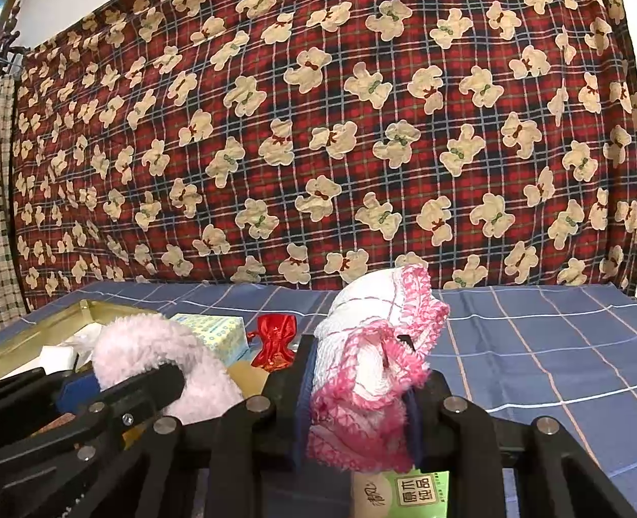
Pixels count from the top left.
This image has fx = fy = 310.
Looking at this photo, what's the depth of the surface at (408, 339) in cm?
around 10.4 centimetres
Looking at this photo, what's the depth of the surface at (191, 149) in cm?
around 48.7 centimetres
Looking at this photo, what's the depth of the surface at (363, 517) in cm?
around 11.8 centimetres
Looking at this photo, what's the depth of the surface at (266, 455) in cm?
around 6.4 centimetres
